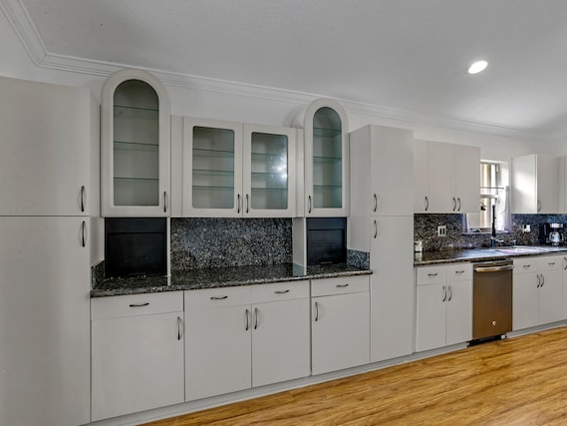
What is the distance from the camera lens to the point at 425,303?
305 cm

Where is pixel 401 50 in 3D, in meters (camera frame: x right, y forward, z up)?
(1.00, 2.65, 1.38)

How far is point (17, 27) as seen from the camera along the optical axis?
80.8 inches

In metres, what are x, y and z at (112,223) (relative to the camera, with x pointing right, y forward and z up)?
(-1.35, 2.58, -0.09)

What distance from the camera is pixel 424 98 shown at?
3464 millimetres

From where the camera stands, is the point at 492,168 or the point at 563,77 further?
the point at 492,168

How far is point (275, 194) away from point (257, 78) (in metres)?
1.07

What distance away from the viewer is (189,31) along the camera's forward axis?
2.32m

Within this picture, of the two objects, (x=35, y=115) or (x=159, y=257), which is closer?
(x=35, y=115)

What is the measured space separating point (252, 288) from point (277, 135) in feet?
4.45

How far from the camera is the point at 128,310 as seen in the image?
2168mm

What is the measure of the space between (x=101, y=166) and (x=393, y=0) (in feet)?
7.68

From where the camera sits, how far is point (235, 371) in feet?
7.82

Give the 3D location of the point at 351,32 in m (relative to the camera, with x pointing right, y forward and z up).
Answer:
(0.52, 2.40, 1.38)

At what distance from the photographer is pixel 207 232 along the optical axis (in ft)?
9.61

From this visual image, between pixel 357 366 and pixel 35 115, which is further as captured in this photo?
pixel 357 366

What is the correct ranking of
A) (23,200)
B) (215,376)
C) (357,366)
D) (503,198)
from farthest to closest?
(503,198) → (357,366) → (215,376) → (23,200)

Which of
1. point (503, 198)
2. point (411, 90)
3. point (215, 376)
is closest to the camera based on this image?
point (215, 376)

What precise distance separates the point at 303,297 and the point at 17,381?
1851mm

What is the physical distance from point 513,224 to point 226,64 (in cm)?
445

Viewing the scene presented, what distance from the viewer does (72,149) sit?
6.71ft

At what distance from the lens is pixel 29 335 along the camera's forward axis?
6.37ft

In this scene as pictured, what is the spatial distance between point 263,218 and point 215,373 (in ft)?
4.54
